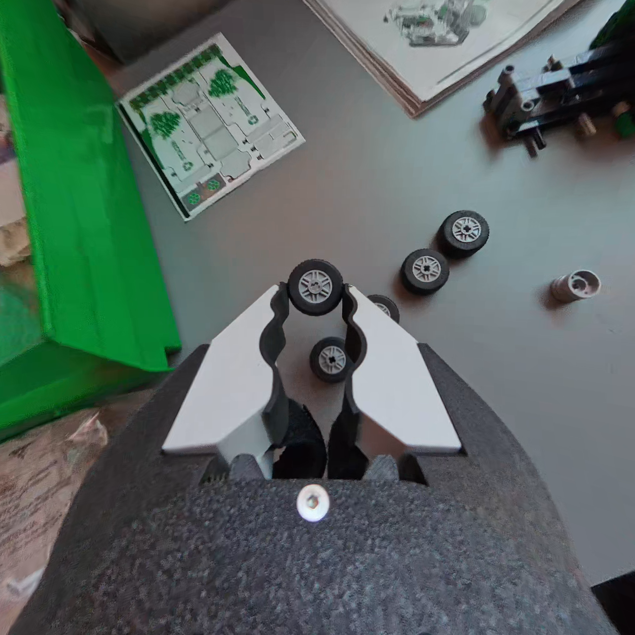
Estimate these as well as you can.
camera range to the surface at (x=615, y=496):
0.16 m
depth of the surface at (x=513, y=310):
0.18 m
distant one of the surface at (x=88, y=286), the surface at (x=623, y=133):
the surface at (x=623, y=133)
more distant: the surface at (x=60, y=446) or the surface at (x=16, y=348):
the surface at (x=16, y=348)
